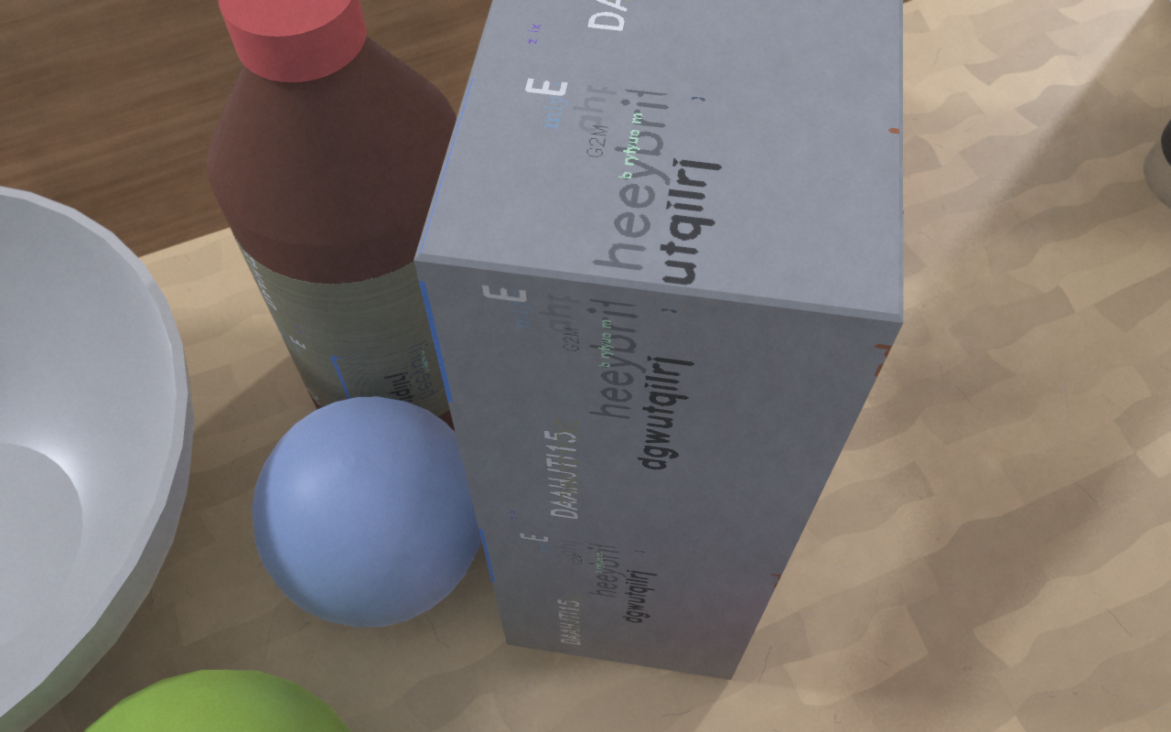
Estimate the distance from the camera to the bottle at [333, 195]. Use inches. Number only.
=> 9.7
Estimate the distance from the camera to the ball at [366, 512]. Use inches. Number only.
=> 10.5
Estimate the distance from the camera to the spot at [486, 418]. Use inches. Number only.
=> 7.2
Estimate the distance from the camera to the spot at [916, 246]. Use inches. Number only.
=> 15.4
